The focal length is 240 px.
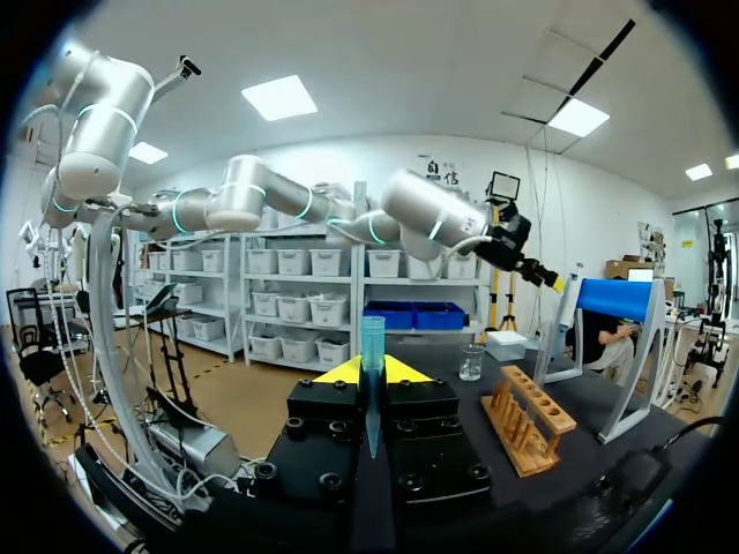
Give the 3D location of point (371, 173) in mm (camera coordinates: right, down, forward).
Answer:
(-36, -1079, 2605)

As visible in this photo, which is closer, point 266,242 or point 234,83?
point 234,83

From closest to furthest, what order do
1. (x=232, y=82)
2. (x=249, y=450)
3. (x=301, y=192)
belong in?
(x=301, y=192) < (x=249, y=450) < (x=232, y=82)

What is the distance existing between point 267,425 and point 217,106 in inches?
114.54

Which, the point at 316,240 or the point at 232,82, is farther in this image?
the point at 316,240

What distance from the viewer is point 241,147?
2.657m

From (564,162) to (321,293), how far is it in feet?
11.497

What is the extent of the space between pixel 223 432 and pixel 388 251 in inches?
69.33

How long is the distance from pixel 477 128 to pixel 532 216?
1201 millimetres

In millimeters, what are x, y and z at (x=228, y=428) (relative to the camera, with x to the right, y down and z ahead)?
(-945, 1029, 1108)

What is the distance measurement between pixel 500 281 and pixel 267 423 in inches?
97.73

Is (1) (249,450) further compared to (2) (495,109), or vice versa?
(2) (495,109)

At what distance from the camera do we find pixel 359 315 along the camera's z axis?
6.741 feet

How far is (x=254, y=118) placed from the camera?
6.821 feet

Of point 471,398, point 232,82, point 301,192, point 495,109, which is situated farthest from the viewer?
point 495,109

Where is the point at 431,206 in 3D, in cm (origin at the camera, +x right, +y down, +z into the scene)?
(9.7, -10.9, 40.1)

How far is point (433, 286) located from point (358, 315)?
90.7 centimetres

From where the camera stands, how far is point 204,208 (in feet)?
1.592

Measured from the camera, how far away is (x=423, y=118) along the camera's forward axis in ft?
7.287

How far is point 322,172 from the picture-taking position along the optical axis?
267.1cm

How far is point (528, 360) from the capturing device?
613 mm

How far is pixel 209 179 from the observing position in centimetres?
283.6

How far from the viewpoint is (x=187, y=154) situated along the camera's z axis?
2501mm
